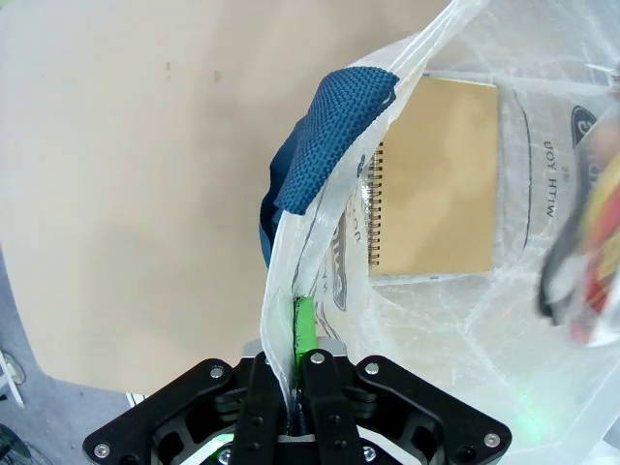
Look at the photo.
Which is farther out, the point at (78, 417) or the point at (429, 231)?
The point at (78, 417)

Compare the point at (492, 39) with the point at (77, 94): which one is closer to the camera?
The point at (492, 39)

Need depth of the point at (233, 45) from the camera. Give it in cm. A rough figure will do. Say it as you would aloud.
Thirty-three centimetres

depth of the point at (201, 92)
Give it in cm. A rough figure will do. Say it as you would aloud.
Thirty-four centimetres

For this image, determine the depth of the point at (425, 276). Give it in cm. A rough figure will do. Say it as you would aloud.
Thirty-seven centimetres

